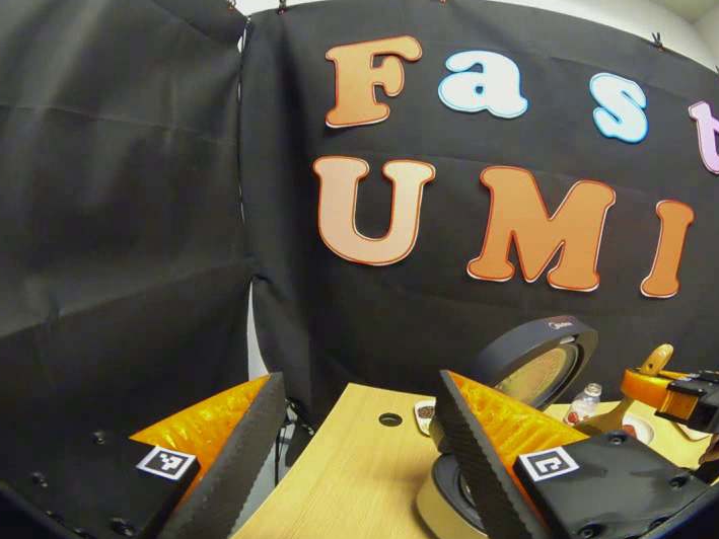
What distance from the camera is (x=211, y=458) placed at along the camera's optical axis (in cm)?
7.7

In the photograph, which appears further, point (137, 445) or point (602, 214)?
point (602, 214)

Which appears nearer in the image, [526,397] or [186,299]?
[526,397]

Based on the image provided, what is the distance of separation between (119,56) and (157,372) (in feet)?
2.584

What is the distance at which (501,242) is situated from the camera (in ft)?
2.394

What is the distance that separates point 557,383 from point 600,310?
0.465m

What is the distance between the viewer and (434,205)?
766 millimetres

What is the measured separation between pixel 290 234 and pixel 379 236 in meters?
0.284

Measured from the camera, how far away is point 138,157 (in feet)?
1.702

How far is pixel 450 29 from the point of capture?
25.46 inches

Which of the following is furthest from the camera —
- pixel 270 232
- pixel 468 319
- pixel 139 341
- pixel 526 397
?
pixel 270 232

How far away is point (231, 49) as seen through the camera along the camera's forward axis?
736 mm

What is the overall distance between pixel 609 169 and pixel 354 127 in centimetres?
70.1

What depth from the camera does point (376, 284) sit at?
0.882m

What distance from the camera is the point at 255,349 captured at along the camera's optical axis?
1023 mm

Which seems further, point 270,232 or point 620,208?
point 270,232

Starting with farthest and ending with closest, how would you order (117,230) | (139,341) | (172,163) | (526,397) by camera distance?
(172,163) → (139,341) → (117,230) → (526,397)

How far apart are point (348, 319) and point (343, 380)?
28.4 centimetres

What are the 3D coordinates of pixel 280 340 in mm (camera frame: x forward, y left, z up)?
(1039, 263, -275)

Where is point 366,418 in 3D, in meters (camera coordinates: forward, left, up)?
(0.709, -0.018, -0.412)

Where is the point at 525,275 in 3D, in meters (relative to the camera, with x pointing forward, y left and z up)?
(0.728, -0.411, -0.022)

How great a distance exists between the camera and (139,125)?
500mm

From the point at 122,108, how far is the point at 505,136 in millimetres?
878
